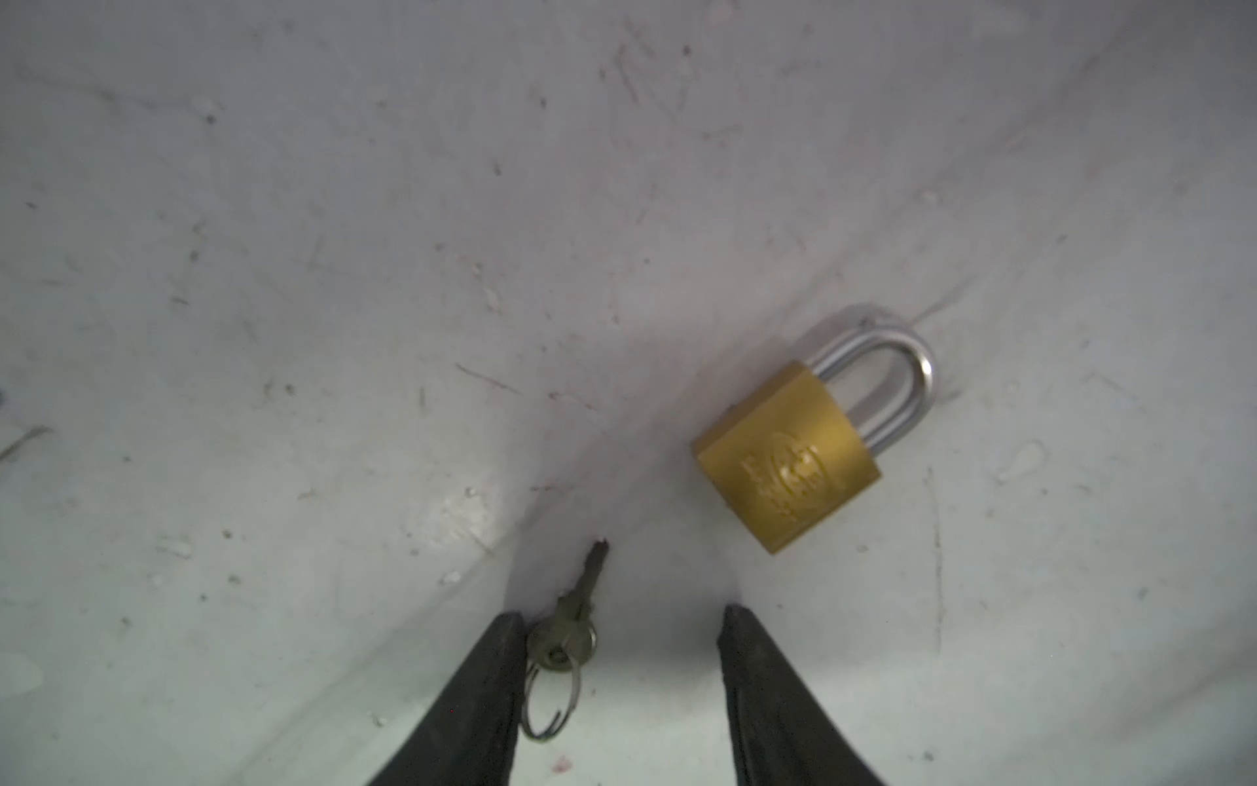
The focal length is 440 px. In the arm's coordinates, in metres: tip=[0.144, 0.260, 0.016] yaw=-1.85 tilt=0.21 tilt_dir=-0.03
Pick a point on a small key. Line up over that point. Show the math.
Small key: pixel (577, 614)
Where the gripper would land: (617, 622)
Error right in the image ≈ -0.008 m
Error up in the image ≈ 0.004 m
Image right, in the arm's axes = (cos(yaw), sin(yaw)) = (cos(-1.85), sin(-1.85)) = (-0.276, -0.961)
Image up, in the arm's axes = (-sin(yaw), cos(yaw)) = (0.961, -0.276)
Move = error right * image right + error up * image up = -0.008 * (-0.276, -0.961) + 0.004 * (0.961, -0.276) = (0.006, 0.007) m
New position = tip + move = (0.144, 0.260) + (0.006, 0.007) = (0.150, 0.267) m
Length of the move = sqrt(0.006^2 + 0.007^2) = 0.009 m
Lined up before the move (within 0.02 m)? 0.009 < 0.02, so yes
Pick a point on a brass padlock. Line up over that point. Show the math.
Brass padlock: pixel (790, 456)
Where the gripper would land: (617, 622)
Error right in the image ≈ 0.030 m
Error up in the image ≈ 0.042 m
Image right, in the arm's axes = (cos(yaw), sin(yaw)) = (cos(-1.85), sin(-1.85)) = (-0.276, -0.961)
Image up, in the arm's axes = (-sin(yaw), cos(yaw)) = (0.961, -0.276)
Move = error right * image right + error up * image up = 0.030 * (-0.276, -0.961) + 0.042 * (0.961, -0.276) = (0.032, -0.040) m
New position = tip + move = (0.144, 0.260) + (0.032, -0.040) = (0.176, 0.220) m
Length of the move = sqrt(0.032^2 + (-0.040)^2) = 0.051 m
Lined up before the move (within 0.02 m)? 0.051 >= 0.02, so no
